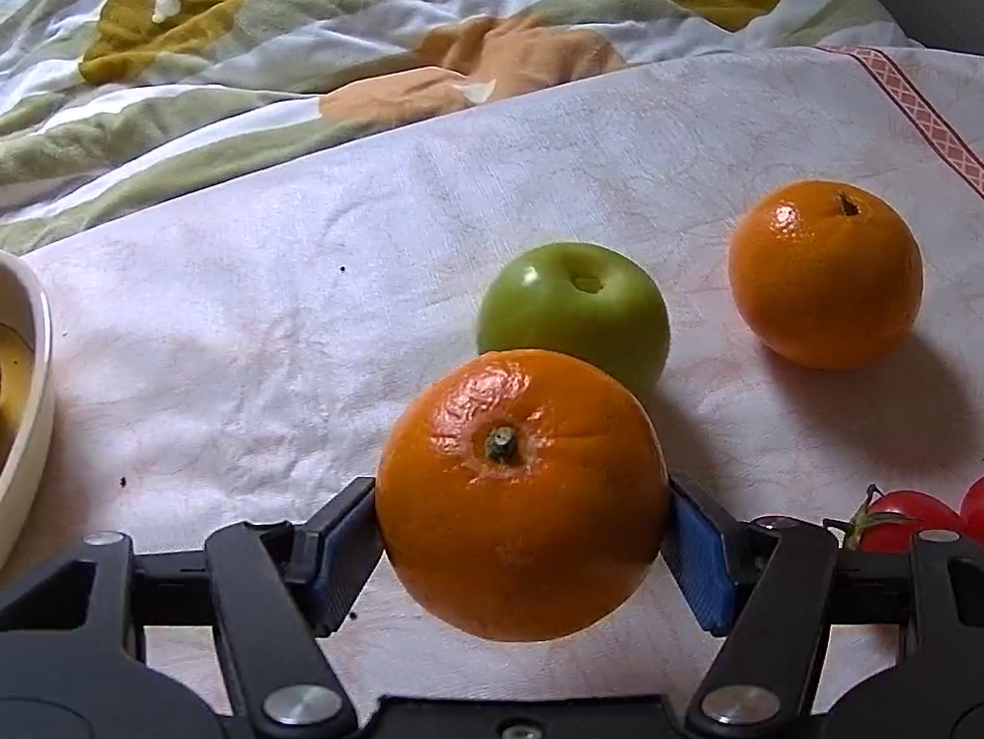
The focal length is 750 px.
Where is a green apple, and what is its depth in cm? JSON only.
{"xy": [576, 313], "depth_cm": 18.9}
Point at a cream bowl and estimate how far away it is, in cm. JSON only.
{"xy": [27, 429], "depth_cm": 18.8}
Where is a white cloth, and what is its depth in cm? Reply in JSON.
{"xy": [295, 350], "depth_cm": 24.5}
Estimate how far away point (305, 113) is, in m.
0.638
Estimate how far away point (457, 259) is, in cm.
26.8
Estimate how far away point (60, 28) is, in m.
0.840
